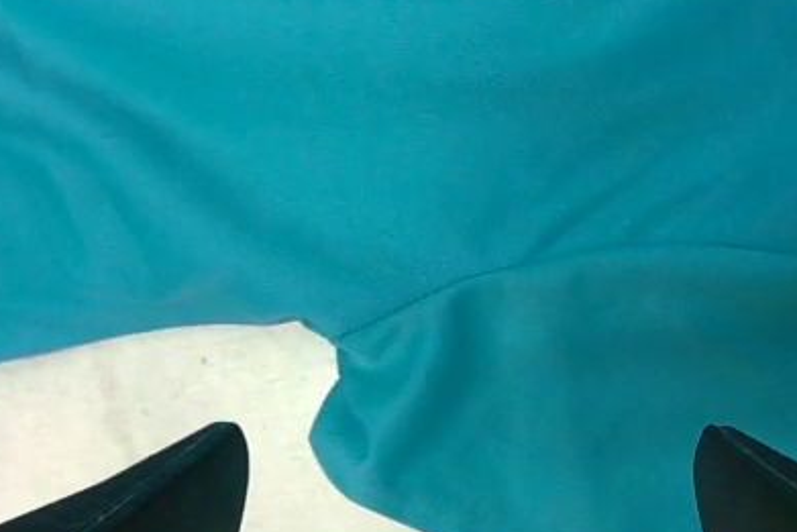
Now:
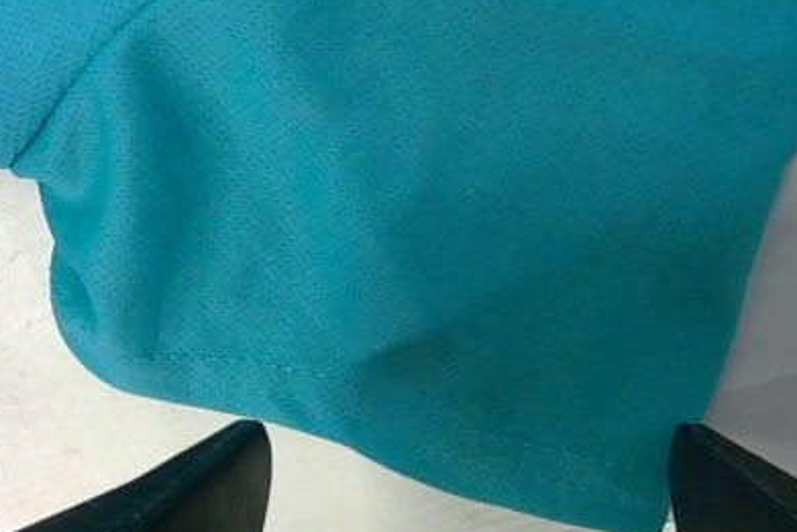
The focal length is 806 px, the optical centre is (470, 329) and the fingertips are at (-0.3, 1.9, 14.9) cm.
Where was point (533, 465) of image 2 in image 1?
out of view
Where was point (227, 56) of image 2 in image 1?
[517, 319]
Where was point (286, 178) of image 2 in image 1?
[522, 394]
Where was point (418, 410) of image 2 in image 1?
out of view
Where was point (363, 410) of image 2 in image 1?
out of view
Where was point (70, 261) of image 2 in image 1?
[355, 411]
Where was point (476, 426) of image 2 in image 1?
out of view
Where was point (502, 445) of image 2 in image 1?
out of view
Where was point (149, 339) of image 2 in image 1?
[393, 474]
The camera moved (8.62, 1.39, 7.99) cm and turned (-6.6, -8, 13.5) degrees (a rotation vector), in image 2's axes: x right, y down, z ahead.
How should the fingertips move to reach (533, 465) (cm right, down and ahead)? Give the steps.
Same point in image 1: out of view, so can't triangulate
Depth: about 16.0 cm
Right of the camera = (x - centre x) * depth / focal length = (533 - 470) * 16.0 / 806 = 1.3 cm
Down from the camera = (y - centre y) * depth / focal length = (465 - 329) * 16.0 / 806 = 2.7 cm
From the fingertips = (right, down, depth) - fingertips = (1.3, 2.7, 16.0) - (-0.3, 1.9, 14.9) = (1.6, 0.8, 1.1) cm
Between the fingers? maybe
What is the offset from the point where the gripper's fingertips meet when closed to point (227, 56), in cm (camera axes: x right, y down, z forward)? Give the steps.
Same point in image 1: (517, 319)
Lens distortion: small
Corrected for the turn = (517, 319) rotated by (6.6, 8, -13.5) degrees = (617, 201)
Shift in x = 617 - 227 = 390 px
Pixels from centre = 617 - 470 = 147 px
Depth = (focal length * move right - pixels from centre * move ahead) / shift = (806 * 8.62 - 147 * 7.99) / 390 = (6947.72 - 1174.53) / 390 = 5773.19 / 390 = 14.8 cm
Right of the camera = (x - centre x) * depth / focal length = (227 - 470) * 14.8 / 806 = -4.5 cm
Down from the camera = (y - centre y) * depth / focal length = (56 - 329) * 14.8 / 806 = -5.0 cm
From the fingertips = (right, down, depth) - fingertips = (-4.5, -5.0, 14.8) - (-0.3, 1.9, 14.9) = (-4.2, -6.9, -0.1) cm
Between the fingers? no
